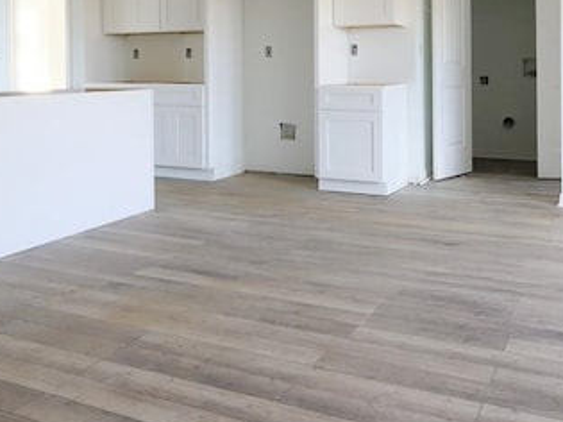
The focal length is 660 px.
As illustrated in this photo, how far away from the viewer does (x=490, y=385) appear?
226cm

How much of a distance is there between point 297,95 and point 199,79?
111 centimetres

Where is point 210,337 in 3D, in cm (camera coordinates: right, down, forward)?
(-28, 49, 271)

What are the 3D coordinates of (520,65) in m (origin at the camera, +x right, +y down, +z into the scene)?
(2.84, -1.73, 7.59)

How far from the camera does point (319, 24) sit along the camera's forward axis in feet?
18.7

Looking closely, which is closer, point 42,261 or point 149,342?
point 149,342

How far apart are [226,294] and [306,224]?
1.49 metres

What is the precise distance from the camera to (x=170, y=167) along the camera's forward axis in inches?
262

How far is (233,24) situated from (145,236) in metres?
3.13

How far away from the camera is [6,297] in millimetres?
3212

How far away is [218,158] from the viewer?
21.4 ft

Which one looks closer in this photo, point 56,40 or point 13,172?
point 13,172

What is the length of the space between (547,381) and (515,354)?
0.70ft

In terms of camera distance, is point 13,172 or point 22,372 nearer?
point 22,372

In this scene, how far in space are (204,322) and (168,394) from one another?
62 centimetres

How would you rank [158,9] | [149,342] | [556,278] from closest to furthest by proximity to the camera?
[149,342] → [556,278] → [158,9]

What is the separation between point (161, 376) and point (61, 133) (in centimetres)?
231

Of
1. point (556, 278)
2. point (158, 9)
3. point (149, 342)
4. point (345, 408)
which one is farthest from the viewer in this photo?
point (158, 9)

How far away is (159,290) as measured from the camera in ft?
10.8

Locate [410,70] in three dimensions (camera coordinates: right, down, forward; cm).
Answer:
(120, -131, 599)

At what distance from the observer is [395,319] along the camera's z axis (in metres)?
2.85

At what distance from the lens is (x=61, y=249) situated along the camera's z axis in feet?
13.2

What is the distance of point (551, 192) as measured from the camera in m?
5.62
